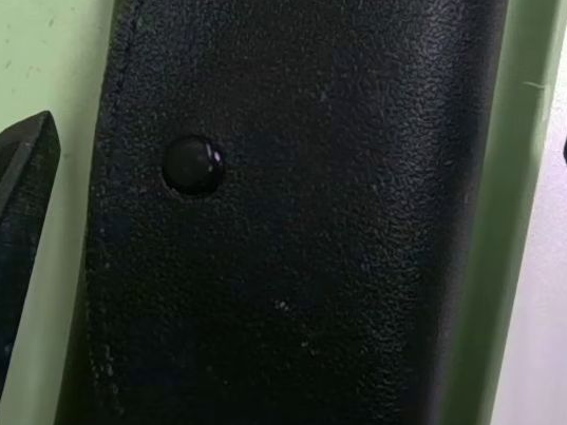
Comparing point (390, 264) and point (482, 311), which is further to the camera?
point (482, 311)

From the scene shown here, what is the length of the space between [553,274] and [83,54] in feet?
0.368

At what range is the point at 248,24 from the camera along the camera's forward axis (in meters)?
0.104

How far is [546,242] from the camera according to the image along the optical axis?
0.154 m

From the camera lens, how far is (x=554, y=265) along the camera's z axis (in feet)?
0.510

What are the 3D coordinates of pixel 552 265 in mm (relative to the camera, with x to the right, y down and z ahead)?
(60, 11, 155)

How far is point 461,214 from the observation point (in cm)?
11.4

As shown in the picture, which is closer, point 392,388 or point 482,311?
point 392,388

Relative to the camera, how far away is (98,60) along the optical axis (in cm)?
13.4

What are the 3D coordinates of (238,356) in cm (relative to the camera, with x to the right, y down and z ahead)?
(-0.7, 2.3, 11.0)

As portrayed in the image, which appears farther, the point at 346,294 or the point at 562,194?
the point at 562,194

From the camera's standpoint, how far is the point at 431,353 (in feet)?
0.374

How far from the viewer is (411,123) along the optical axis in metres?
0.105

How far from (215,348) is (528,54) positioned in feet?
0.285

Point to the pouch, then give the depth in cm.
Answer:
(286, 199), 10.6 cm

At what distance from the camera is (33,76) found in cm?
13.3

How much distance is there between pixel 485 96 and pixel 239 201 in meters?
0.045
